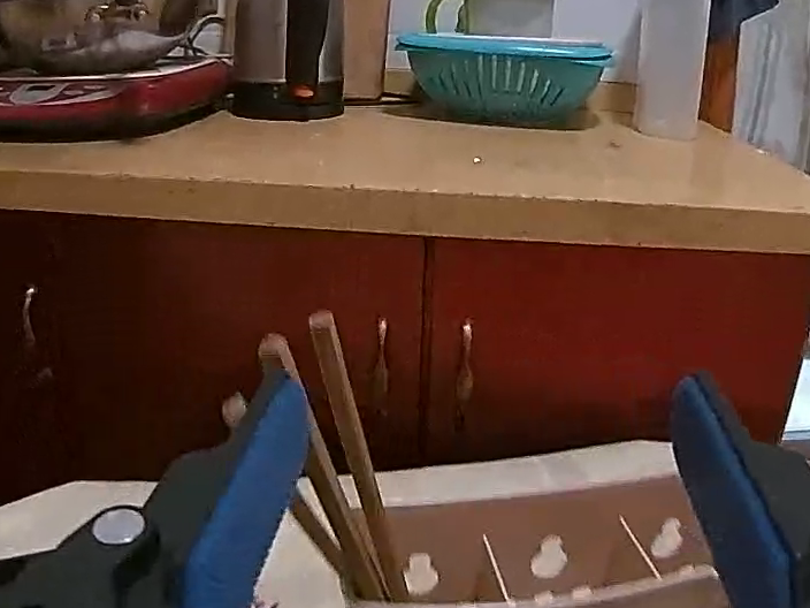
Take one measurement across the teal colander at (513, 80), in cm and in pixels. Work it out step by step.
Real size ≈ 23.0 cm
Edge pixels: (413, 73), (594, 86)
Size in the image = √((594 - 413)² + (86 - 73)²) = 181 px
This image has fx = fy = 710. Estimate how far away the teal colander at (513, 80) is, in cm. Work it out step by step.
Depth = focal length · real size / size in the image = 710 · 23.0 / 181 = 90.2 cm
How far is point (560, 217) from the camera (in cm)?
57.4
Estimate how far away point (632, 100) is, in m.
1.098
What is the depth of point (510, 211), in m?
0.572
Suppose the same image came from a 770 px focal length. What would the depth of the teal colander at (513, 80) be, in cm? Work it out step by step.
Depth = focal length · real size / size in the image = 770 · 23.0 / 181 = 97.8 cm
